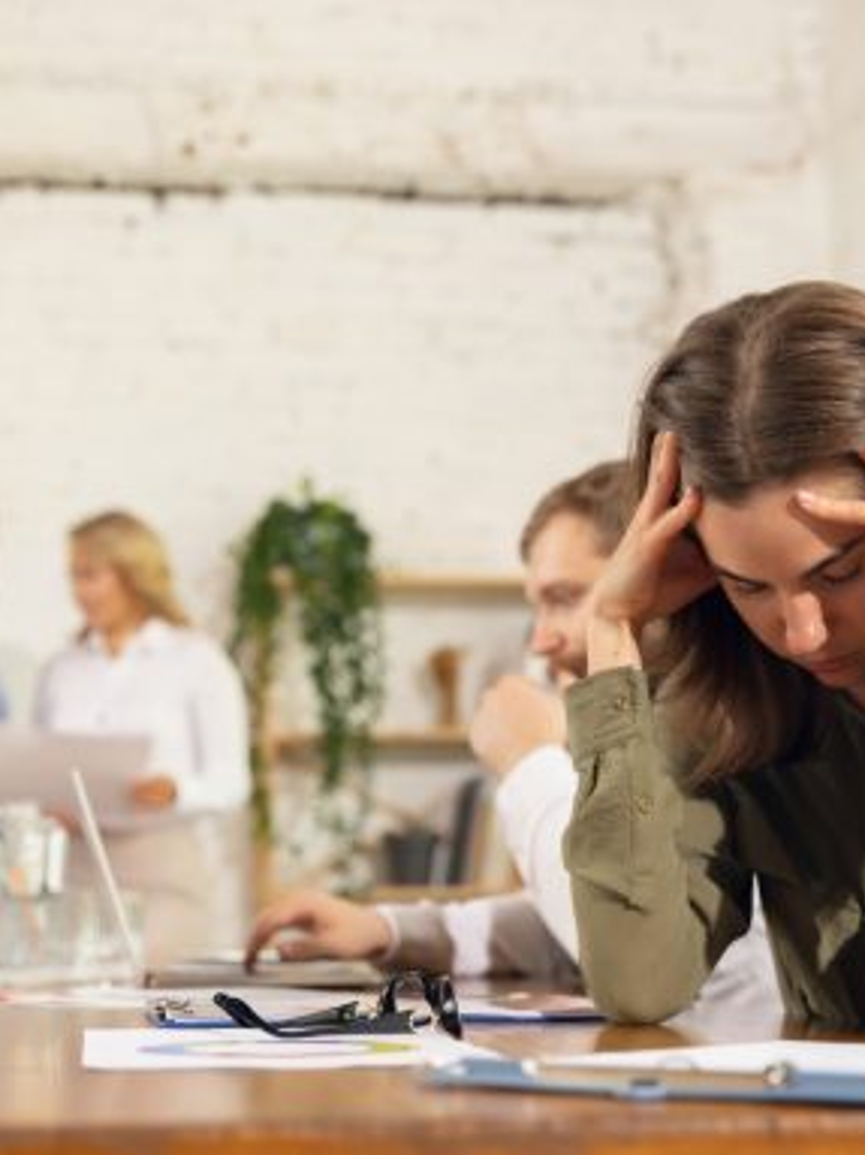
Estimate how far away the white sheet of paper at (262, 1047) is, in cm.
138.9
